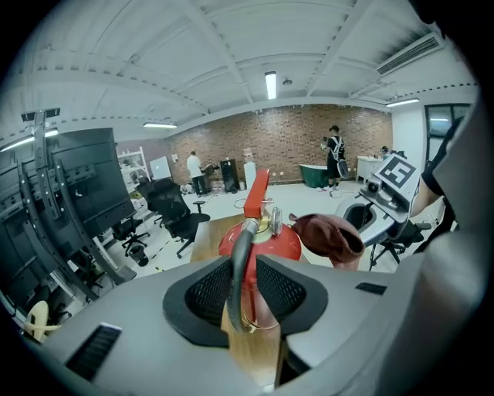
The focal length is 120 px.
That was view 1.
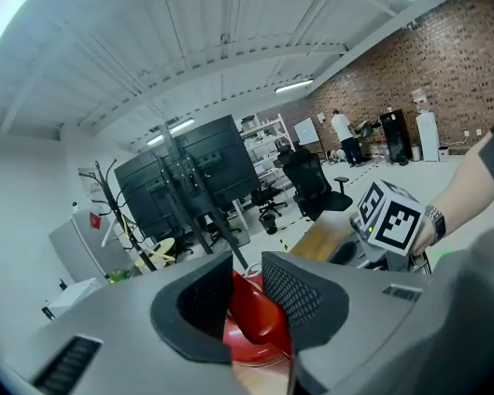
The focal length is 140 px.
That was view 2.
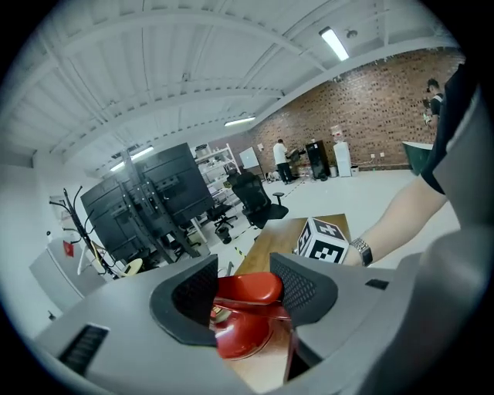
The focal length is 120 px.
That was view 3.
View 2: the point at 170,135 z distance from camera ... 0.9 metres.
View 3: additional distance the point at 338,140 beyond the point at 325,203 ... 0.4 metres.
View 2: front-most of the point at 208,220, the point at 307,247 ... The point at 307,247.
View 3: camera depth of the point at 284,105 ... 3.1 metres.
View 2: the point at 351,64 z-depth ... 2.0 metres.
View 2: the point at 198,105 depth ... 2.9 metres.
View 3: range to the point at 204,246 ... 1.2 metres.
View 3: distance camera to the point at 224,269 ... 1.5 metres.
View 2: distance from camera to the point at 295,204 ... 2.8 metres.
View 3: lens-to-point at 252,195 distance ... 1.9 metres.
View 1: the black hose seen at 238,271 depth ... 0.1 metres.
